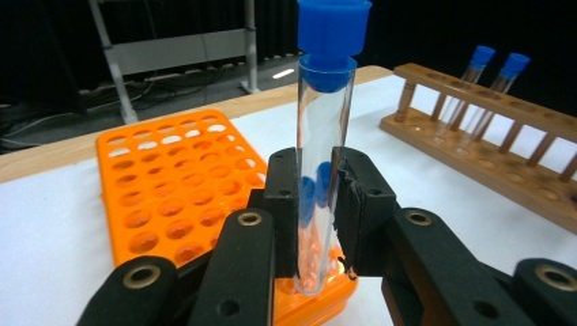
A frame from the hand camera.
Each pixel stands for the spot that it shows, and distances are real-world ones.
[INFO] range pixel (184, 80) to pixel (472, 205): 207.4 centimeters
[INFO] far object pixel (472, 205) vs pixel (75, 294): pixel (472, 205)
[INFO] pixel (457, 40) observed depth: 100.9 centimeters
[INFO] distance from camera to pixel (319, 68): 6.1 centimeters
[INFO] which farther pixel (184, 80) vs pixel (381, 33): pixel (184, 80)
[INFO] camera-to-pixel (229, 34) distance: 166.3 centimeters
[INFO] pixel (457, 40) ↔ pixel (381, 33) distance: 36.7 centimeters
